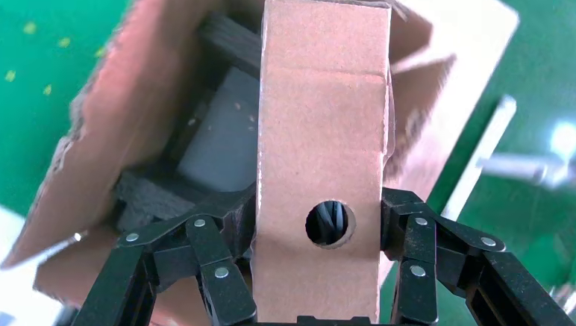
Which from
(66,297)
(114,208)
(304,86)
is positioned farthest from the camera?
(114,208)

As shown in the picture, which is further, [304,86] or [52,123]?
[52,123]

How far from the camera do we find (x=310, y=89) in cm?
12.8

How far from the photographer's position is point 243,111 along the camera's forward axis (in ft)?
1.788

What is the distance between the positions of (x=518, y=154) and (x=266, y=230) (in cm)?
65.7

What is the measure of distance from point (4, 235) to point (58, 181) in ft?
1.088

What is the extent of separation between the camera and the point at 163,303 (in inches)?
13.94

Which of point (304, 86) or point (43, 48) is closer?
point (304, 86)

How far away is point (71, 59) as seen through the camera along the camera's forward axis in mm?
498

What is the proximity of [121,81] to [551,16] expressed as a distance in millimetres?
699

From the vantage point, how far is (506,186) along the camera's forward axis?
2.031ft

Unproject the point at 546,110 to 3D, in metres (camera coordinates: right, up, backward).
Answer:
(0.486, 0.098, -0.592)

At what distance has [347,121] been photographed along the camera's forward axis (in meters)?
0.128

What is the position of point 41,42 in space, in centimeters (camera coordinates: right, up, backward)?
(-36.3, 17.7, -49.0)

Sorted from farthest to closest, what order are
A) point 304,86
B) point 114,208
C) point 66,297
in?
point 114,208, point 66,297, point 304,86

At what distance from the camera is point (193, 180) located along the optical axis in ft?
1.807

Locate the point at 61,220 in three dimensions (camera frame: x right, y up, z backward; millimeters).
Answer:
(-248, -63, -360)

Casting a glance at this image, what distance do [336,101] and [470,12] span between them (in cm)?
56.0

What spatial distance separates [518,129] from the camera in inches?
23.40

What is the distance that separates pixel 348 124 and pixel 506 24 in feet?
1.973

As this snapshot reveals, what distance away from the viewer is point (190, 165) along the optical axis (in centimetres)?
54.9

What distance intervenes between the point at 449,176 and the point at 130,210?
0.549 metres
